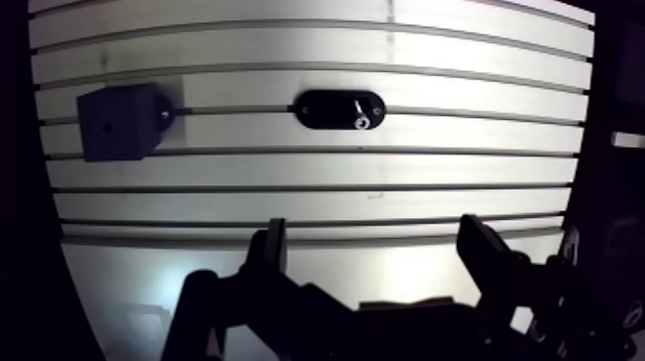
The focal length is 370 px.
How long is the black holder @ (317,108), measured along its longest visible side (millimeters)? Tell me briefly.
From one end to the other, the black holder @ (317,108) is roughly 110 mm.
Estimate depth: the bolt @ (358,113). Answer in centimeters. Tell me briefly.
Looking through the camera, the bolt @ (358,113) is about 41.2 cm away.
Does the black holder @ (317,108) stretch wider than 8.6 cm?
no
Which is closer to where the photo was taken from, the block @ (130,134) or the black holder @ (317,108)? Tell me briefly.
For the block @ (130,134) versus the black holder @ (317,108), closer to the camera is the block.
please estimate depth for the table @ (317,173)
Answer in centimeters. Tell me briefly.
The estimated depth of the table @ (317,173) from the camera is 45.3 cm.
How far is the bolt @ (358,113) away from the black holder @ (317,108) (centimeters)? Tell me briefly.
From the bolt @ (358,113) to the black holder @ (317,108) it is 4.7 cm.
